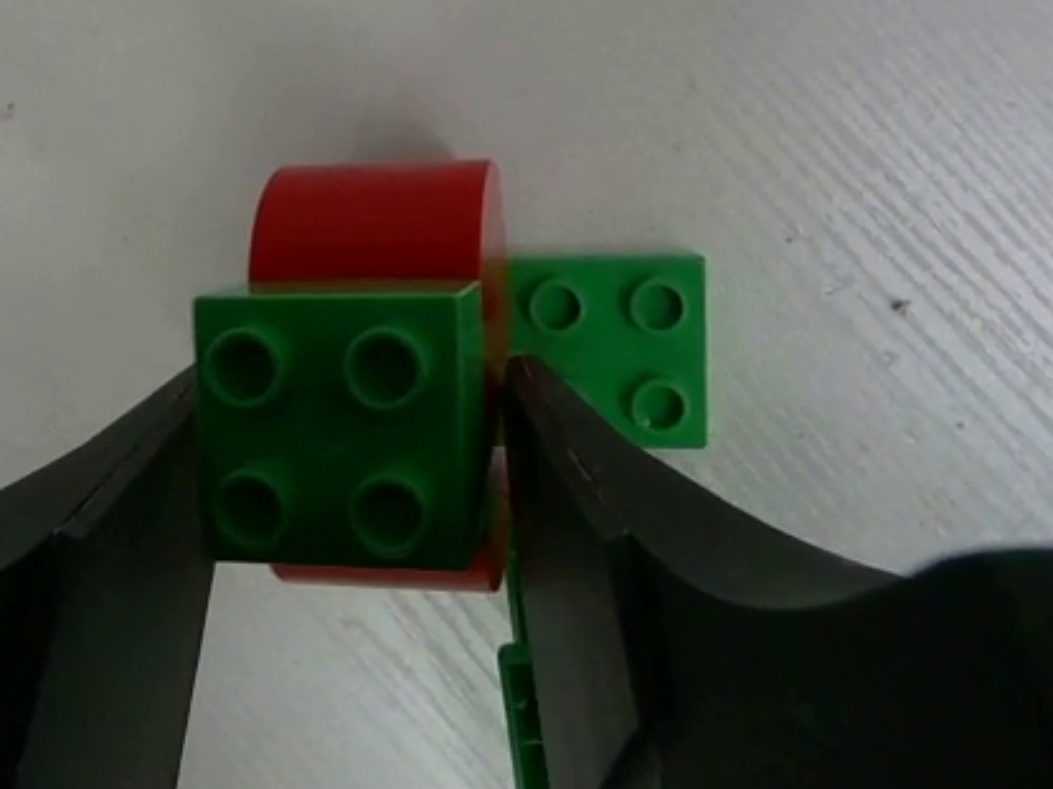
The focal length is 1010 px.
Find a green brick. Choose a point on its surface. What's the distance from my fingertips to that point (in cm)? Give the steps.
Where the fingertips would meet: pixel (365, 380), depth ≈ 14.9 cm
Green brick: pixel (341, 397), depth ≈ 11.0 cm
Ahead = object depth - fingertip depth = 11.0 - 14.9 = -3.9 cm
Right of the fingertips ≈ -0.1 cm
Down from the fingertips ≈ -0.3 cm
Straight-line distance = √(ahead² + right² + down²) = √((-3.9)² + (-0.1)² + (-0.3)²) = 3.9 cm
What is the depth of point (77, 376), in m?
0.191
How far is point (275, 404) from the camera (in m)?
0.111
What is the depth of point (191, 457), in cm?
12.1
